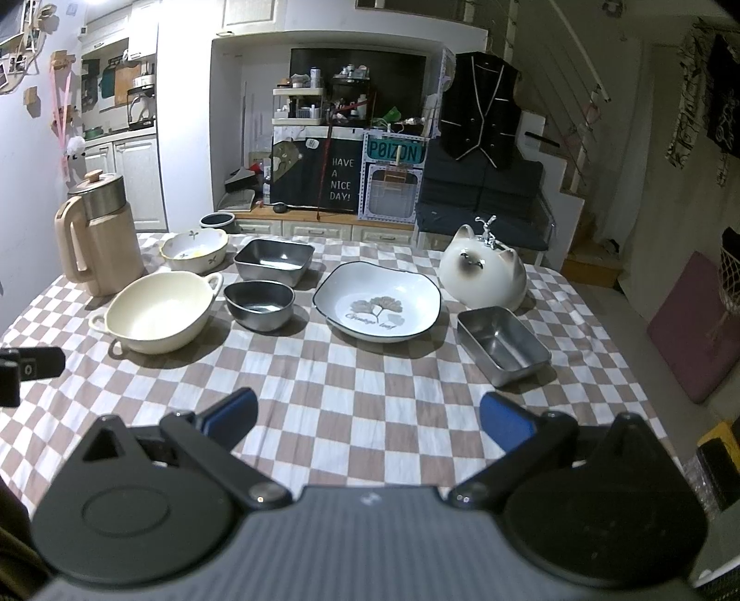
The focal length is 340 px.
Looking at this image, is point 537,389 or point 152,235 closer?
point 537,389

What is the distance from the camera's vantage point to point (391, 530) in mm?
47

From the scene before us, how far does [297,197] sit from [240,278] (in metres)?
1.784

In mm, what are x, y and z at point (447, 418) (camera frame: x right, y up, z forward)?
(94, -127, 401)

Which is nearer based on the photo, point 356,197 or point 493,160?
point 493,160

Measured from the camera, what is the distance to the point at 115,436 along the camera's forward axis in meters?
0.067

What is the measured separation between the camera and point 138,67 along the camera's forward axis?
1742 millimetres

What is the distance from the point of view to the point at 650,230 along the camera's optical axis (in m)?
2.051

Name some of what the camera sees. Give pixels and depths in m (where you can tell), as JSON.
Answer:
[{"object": "beige kettle", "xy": [97, 236], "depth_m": 0.463}, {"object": "cream two-handled bowl", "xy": [160, 312], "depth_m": 0.502}, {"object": "floral bowl", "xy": [194, 251]}, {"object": "white leaf plate", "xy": [377, 302], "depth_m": 0.589}, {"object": "ceramic cat jar", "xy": [484, 272], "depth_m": 0.560}, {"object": "round steel bowl", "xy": [260, 305]}]

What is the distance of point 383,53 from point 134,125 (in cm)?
189.4

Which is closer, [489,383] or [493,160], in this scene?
[489,383]

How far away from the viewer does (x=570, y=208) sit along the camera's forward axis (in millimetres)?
2071

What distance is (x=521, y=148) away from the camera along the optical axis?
1.848 metres

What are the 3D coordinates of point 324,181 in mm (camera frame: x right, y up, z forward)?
(-298, 874, 2142)

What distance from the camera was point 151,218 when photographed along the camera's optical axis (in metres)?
2.213

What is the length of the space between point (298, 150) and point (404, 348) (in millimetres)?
1970

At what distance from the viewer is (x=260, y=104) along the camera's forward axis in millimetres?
2150

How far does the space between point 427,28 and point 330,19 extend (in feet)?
1.830
